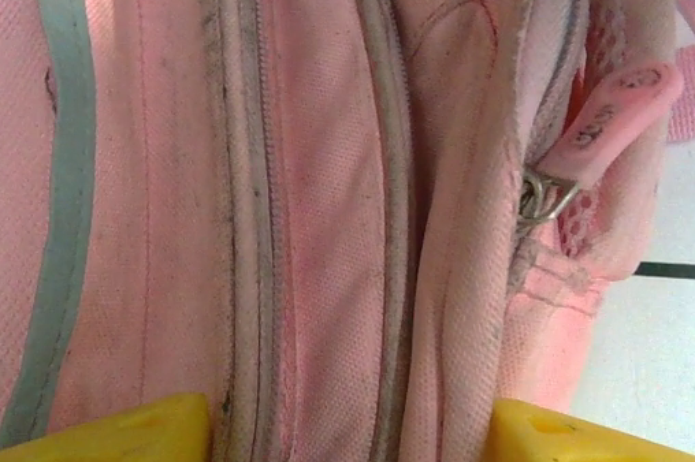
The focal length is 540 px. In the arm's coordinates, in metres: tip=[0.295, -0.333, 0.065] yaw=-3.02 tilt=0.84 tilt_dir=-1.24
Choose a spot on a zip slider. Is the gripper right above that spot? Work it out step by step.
Zip slider: at (638, 94)
Going straight down, the gripper lands at: (344, 425)
Gap right in the picture ~ 0.055 m
Gap up in the picture ~ 0.054 m
Picture right, in the arm's axes = (cos(yaw), sin(yaw)) = (cos(-3.02), sin(-3.02)) = (-0.993, -0.121)
Picture up, in the arm's axes = (-sin(yaw), cos(yaw)) = (0.121, -0.993)
Move = gap right * picture right + gap up * picture up = 0.055 * (-0.993, -0.121) + 0.054 * (0.121, -0.993) = (-0.048, -0.060) m
Target = tip + move = (0.295, -0.333) + (-0.048, -0.060) = (0.247, -0.393) m
Length of the move = sqrt((-0.048)**2 + (-0.060)**2) = 0.077 m
Lined up (within 0.02 m)? 0.077 >= 0.02, so no
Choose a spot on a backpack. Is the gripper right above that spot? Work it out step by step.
Backpack: at (307, 163)
Going straight down, the gripper lands at: (344, 425)
Gap right in the picture ~ -0.007 m
Gap up in the picture ~ 0.050 m
Picture right, in the arm's axes = (cos(yaw), sin(yaw)) = (cos(-3.02), sin(-3.02)) = (-0.993, -0.121)
Picture up, in the arm's axes = (-sin(yaw), cos(yaw)) = (0.121, -0.993)
Move = gap right * picture right + gap up * picture up = -0.007 * (-0.993, -0.121) + 0.050 * (0.121, -0.993) = (0.013, -0.049) m
Target = tip + move = (0.295, -0.333) + (0.013, -0.049) = (0.308, -0.382) m
Length of the move = sqrt(0.013**2 + (-0.049)**2) = 0.051 m
Lined up (within 0.02 m)? 0.051 >= 0.02, so no
